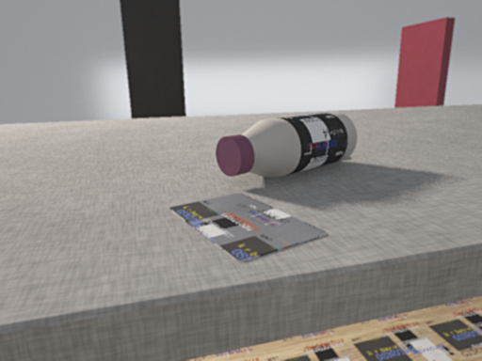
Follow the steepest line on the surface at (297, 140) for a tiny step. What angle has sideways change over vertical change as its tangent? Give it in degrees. 21 deg.
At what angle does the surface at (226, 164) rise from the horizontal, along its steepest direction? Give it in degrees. 90 deg.
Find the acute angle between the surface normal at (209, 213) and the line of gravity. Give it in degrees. 0 deg.
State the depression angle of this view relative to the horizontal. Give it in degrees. 15 deg.
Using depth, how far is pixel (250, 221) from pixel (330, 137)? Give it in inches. 5 in.
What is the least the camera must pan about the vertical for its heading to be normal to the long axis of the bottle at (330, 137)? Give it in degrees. 41 deg.
